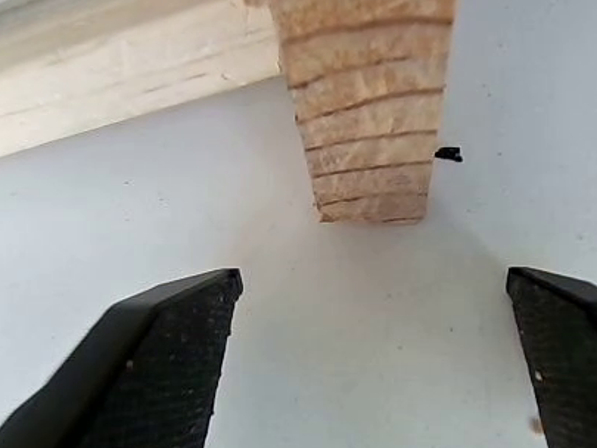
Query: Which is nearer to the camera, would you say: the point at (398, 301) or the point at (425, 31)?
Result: the point at (425, 31)
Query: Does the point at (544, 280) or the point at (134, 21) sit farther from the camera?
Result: the point at (134, 21)
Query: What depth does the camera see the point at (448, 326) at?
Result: 9.6 cm
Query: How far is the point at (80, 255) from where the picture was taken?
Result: 12.4 cm
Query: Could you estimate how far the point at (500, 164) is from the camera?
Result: 11.0 cm
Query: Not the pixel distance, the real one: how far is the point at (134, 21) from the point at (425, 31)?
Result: 7.5 cm
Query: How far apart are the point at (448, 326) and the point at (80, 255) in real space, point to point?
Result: 9.5 cm
